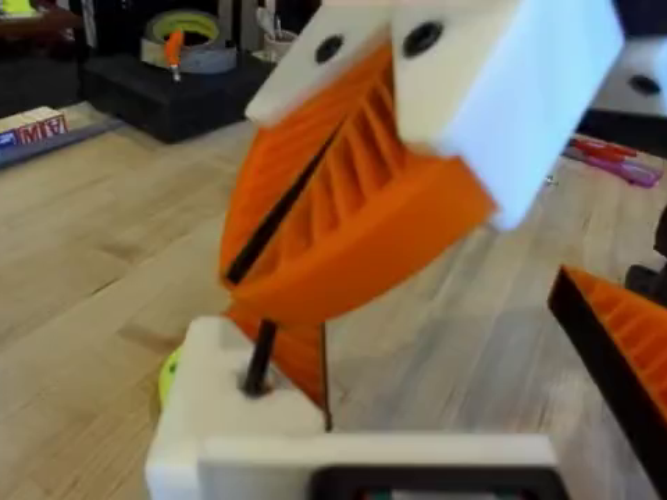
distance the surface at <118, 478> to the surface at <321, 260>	237 millimeters
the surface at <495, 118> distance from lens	111 millimeters
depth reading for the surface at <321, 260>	119 millimeters
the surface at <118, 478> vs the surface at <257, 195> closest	the surface at <257, 195>
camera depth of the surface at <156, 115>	606 millimeters
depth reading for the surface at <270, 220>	148 millimeters
